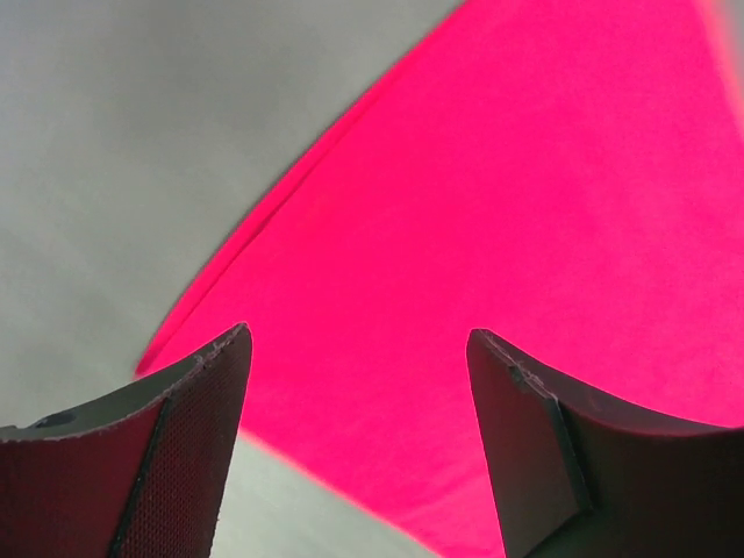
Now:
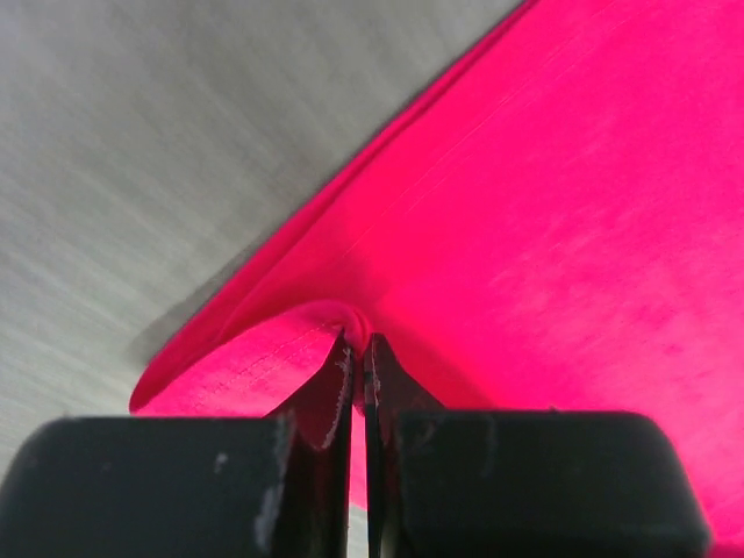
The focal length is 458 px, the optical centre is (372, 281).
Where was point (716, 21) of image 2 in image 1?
[563, 24]
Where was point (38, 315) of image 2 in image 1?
[232, 141]
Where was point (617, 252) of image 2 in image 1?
[545, 143]
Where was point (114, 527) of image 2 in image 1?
on the gripper
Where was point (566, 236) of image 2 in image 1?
[518, 128]
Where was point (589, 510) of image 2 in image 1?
on the gripper
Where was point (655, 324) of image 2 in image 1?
[575, 200]
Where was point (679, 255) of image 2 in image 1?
[577, 150]
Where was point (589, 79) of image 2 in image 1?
[517, 41]
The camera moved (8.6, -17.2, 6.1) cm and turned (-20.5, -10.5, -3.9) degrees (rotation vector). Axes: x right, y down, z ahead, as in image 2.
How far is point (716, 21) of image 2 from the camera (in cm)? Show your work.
Same point in image 1: (563, 24)
Lens distortion: small
With the camera's turn undone = (563, 24) rotated by (20.5, 10.5, 3.9) degrees = (806, -298)
Shift in y = -298 − 21 = -319 px
Pixels from centre = -298 − 281 = -579 px
Depth = (focal length × move down − pixels from centre × move ahead) ÷ shift = (458 × (-17.2) − (-579) × 6.1) ÷ (-319) = (-7877.6 − (-3531.9)) ÷ (-319) = -4345.7 ÷ (-319) = 13.6 cm
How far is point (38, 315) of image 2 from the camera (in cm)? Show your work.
Same point in image 1: (232, 141)
Lens distortion: small
With the camera's turn undone = (232, 141) rotated by (20.5, 10.5, 3.9) degrees = (319, -68)
Shift in y = -68 − 315 = -383 px
Pixels from centre = -68 − 281 = -349 px
Depth = (focal length × move down − pixels from centre × move ahead) ÷ shift = (458 × (-17.2) − (-349) × 6.1) ÷ (-383) = (-7877.6 − (-2128.9)) ÷ (-383) = -5748.7 ÷ (-383) = 15.0 cm
